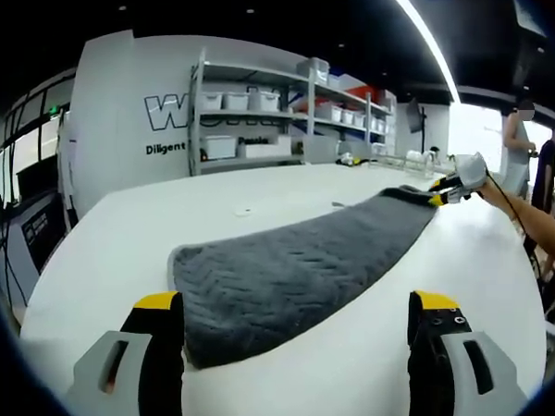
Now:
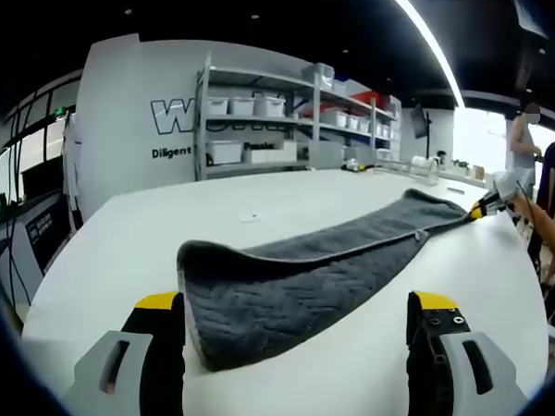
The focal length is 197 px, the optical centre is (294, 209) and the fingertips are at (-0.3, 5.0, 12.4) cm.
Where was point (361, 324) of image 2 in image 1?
[352, 320]
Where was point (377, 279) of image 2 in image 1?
[369, 274]
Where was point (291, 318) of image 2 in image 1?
[279, 314]
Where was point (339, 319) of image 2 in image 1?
[328, 315]
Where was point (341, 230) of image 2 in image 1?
[332, 223]
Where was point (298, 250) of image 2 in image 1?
[289, 245]
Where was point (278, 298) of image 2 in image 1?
[266, 293]
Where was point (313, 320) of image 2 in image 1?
[300, 317]
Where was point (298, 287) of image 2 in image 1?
[287, 282]
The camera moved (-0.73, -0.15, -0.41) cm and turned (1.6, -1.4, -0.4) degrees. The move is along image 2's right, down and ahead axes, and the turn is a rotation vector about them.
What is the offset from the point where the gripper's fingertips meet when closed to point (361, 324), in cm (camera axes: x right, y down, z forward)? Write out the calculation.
Same point in image 1: (352, 320)
Lens distortion: too large to triangulate
Estimated depth ~ 15.3 cm
Right of the camera ~ 6.2 cm
Down from the camera ~ 10.7 cm
From the fingertips = (right, down, depth) - fingertips = (6.2, 10.7, 15.3) - (-0.3, 5.0, 12.4) = (6.5, 5.7, 2.9) cm
If I closed now, would that point be between the fingertips? no
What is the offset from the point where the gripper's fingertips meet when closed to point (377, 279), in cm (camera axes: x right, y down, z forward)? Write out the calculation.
Same point in image 1: (369, 274)
Lens distortion: too large to triangulate
Estimated depth ~ 20.5 cm
Right of the camera ~ 9.8 cm
Down from the camera ~ 8.3 cm
From the fingertips = (right, down, depth) - fingertips = (9.8, 8.3, 20.5) - (-0.3, 5.0, 12.4) = (10.1, 3.3, 8.1) cm
If I closed now, would that point be between the fingertips? no
